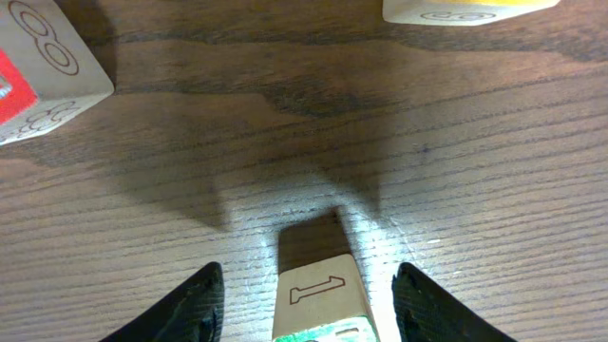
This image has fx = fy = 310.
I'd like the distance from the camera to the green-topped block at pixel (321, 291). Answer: About 9.9 cm.
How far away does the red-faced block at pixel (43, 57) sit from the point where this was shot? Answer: It's about 7.2 cm away.
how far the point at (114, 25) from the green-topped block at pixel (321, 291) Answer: The distance is about 10.2 cm.
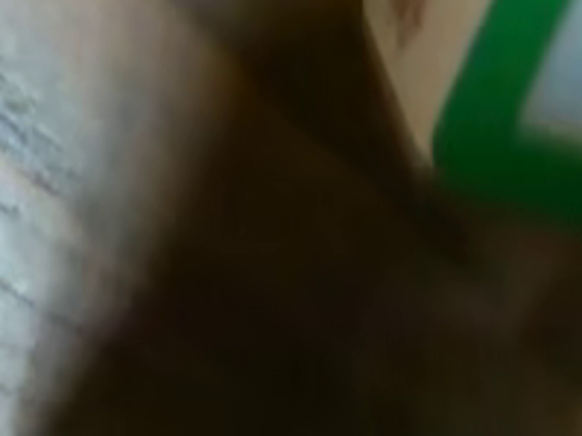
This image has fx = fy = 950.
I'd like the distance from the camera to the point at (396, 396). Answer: About 9.5 cm.
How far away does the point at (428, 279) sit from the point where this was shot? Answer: It's about 8.9 cm away.
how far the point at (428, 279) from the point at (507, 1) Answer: The distance is about 4.5 cm.
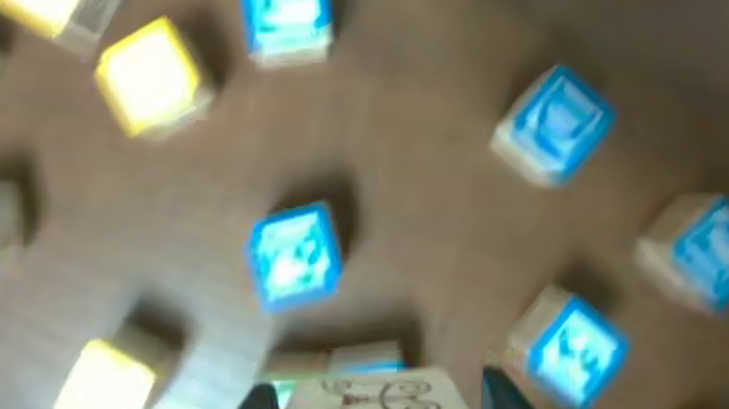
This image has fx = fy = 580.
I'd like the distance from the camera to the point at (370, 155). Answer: About 25.3 cm.
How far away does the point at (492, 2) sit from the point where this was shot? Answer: It's about 25.1 cm away.
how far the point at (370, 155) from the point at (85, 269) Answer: The distance is about 13.5 cm.
